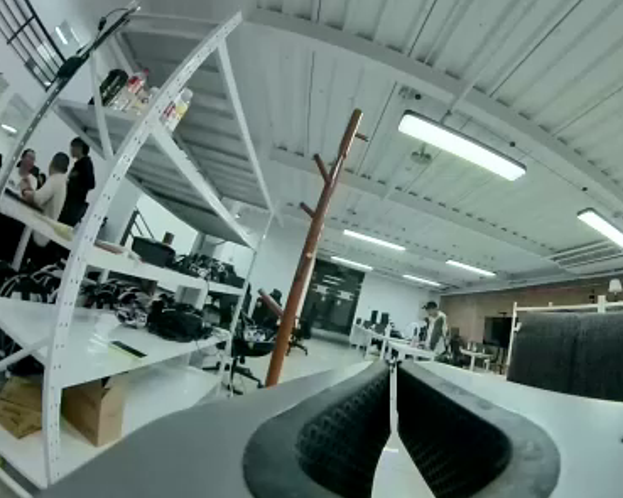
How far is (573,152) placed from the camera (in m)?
1.417

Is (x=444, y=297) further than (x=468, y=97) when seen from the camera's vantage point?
Yes

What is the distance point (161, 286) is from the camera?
5.057 meters

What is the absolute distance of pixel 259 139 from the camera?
3.372 m

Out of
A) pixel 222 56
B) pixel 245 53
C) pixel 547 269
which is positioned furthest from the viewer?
pixel 547 269

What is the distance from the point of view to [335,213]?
16.140 ft

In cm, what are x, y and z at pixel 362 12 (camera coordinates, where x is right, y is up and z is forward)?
(22.7, 160.2, 133.7)

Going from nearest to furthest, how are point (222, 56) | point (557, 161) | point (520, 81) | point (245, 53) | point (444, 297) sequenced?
point (222, 56)
point (520, 81)
point (557, 161)
point (245, 53)
point (444, 297)

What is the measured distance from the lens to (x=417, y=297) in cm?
504.6

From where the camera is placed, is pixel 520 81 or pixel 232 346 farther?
pixel 232 346

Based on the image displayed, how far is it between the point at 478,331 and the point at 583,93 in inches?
185.32

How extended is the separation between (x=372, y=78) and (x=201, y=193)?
5.398 ft

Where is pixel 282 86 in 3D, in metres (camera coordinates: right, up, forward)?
(-0.355, 1.573, 2.327)

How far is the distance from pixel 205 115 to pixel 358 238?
157.00 inches

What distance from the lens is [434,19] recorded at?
1168 mm

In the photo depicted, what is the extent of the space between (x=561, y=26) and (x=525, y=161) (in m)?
1.408

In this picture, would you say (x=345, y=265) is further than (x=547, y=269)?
Yes

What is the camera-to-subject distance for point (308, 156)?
11.176 feet

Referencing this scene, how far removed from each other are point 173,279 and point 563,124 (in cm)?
290.9

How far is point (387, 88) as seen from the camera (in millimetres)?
1886

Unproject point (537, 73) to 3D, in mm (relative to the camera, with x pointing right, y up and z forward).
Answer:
(1485, 1276, 1090)

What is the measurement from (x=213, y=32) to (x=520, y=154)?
2568 mm

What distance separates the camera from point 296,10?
1480mm
